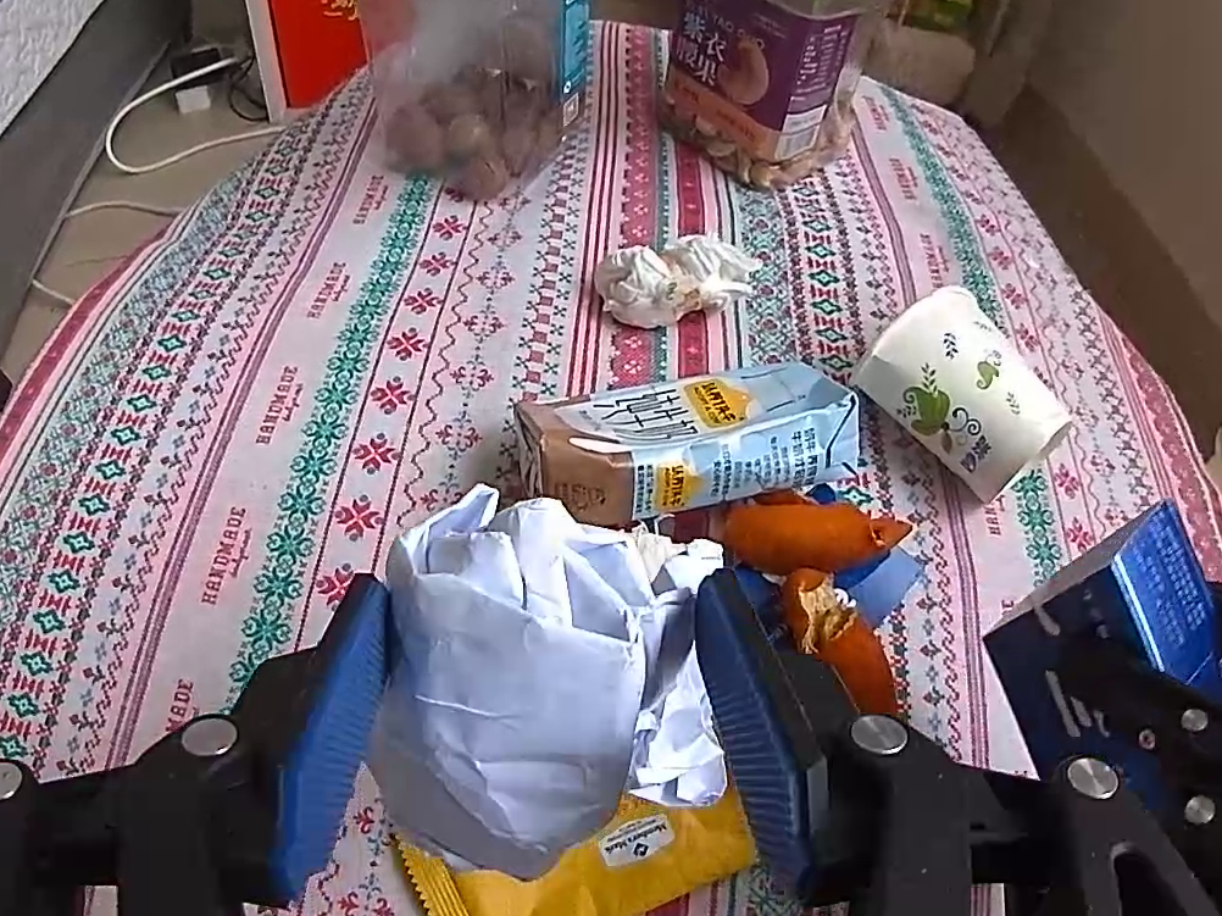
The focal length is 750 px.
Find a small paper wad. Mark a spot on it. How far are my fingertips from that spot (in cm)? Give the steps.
Where the fingertips would meet: pixel (543, 602), depth: about 13.1 cm
Small paper wad: pixel (677, 278), depth: about 31.6 cm
Ahead = object depth - fingertip depth = 31.6 - 13.1 = 18.5 cm
Right of the fingertips: about 5.7 cm
Down from the fingertips: about -9.0 cm
Total distance = sqrt(ahead^2 + right^2 + down^2) = sqrt(18.5^2 + 5.7^2 + (-9.0)^2) = 21.3 cm
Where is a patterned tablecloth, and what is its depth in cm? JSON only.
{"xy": [220, 406], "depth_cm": 30.9}
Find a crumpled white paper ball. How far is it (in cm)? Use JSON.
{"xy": [525, 699], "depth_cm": 10.3}
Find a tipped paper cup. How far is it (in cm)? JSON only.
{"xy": [964, 394], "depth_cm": 26.7}
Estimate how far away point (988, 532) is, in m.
0.28
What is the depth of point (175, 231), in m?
0.40
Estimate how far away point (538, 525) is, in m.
0.12
